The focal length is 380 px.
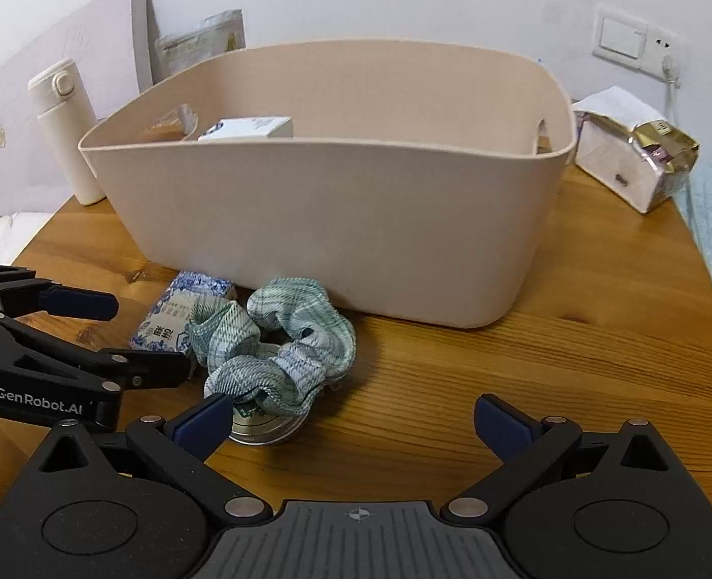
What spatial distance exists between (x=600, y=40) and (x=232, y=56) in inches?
20.56

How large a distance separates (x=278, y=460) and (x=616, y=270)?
0.262 m

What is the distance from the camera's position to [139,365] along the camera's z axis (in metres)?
0.146

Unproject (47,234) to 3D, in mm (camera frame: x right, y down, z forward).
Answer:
(-374, -73, 343)

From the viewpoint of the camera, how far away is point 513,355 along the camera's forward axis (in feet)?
0.648

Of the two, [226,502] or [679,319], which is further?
[679,319]

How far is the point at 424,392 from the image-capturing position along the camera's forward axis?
0.618 feet

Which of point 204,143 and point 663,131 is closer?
point 204,143

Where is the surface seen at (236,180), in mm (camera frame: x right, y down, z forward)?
(-52, -48, 155)

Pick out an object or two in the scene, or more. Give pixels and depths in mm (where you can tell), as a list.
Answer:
- white tissue box (616, 161): 283 mm
- small round tin (266, 424): 163 mm
- wall socket (636, 44)
- round wooden worktop (540, 359): 194 mm
- white flask (66, 130): 291 mm
- shiny gold wrapper (667, 156): 242 mm

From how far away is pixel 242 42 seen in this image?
0.422 meters

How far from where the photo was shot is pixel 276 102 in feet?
1.080

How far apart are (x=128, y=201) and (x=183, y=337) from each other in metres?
0.093

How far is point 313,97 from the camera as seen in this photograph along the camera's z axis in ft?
1.037

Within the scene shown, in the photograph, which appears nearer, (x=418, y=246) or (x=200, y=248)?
(x=418, y=246)

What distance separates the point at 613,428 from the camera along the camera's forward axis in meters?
0.160

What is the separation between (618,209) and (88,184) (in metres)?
0.559

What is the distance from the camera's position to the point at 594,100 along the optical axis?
312 millimetres
